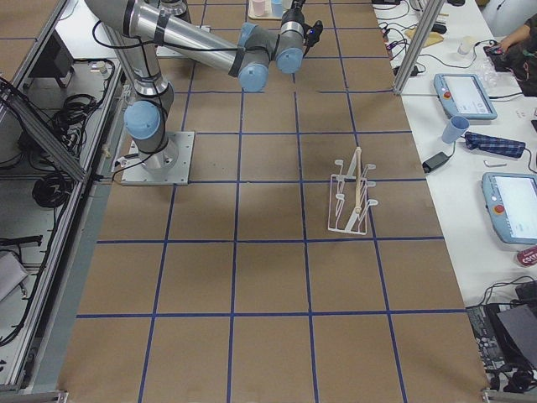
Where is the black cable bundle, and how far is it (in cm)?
(68, 122), 217.0 cm
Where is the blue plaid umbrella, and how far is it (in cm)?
(504, 148), 130.7 cm
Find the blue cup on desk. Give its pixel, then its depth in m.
(456, 126), 1.306 m
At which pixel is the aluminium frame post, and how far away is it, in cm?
(430, 18), 110.1 cm
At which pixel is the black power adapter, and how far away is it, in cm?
(439, 159), 129.5 cm
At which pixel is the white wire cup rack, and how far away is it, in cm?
(347, 191), 115.1 cm
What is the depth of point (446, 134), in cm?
132.4
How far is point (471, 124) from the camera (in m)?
1.41
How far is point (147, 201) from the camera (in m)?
1.15
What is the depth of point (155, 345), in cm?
90.4
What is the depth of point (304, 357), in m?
0.89
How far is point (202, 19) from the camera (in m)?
1.70
